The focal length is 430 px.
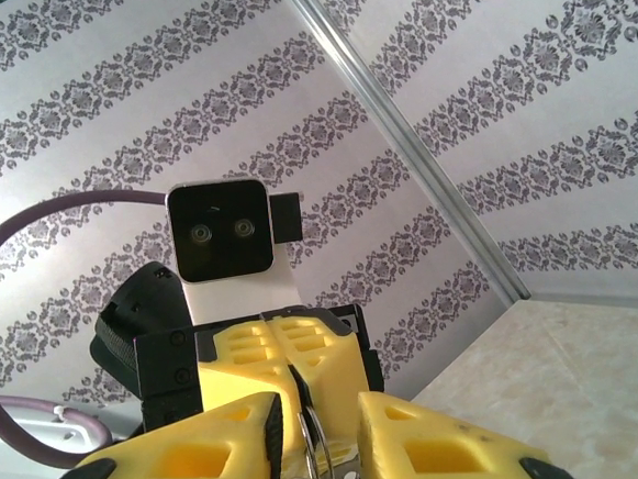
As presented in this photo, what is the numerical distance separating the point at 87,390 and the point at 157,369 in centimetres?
63.3

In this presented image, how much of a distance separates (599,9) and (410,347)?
0.580m

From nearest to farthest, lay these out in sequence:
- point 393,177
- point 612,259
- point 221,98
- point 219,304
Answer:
point 219,304, point 612,259, point 221,98, point 393,177

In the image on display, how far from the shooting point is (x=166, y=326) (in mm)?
240

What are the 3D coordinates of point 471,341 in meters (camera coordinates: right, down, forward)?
(0.295, 0.196, 0.829)

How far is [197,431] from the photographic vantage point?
0.072m

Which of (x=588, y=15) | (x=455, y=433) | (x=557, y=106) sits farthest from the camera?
(x=557, y=106)

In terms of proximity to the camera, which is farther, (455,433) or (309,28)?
(309,28)

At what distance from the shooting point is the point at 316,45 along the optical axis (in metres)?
0.813

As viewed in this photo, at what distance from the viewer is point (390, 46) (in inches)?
28.10

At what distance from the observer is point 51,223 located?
0.695 m

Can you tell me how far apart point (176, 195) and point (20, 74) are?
2.378ft

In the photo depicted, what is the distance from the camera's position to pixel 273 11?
80.0cm

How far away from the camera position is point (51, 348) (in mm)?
681

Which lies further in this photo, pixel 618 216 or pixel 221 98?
pixel 221 98

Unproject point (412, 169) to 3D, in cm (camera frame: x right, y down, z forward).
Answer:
(17.8, -13.3, 82.9)

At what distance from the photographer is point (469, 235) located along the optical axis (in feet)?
2.717

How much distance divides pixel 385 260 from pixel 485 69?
364 millimetres

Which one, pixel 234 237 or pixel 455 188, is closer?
pixel 234 237

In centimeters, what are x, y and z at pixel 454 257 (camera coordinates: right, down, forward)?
(26.1, 3.5, 83.6)

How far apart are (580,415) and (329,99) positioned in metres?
0.629

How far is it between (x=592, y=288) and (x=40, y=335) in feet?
2.881

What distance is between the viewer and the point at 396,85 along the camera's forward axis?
76.2 centimetres
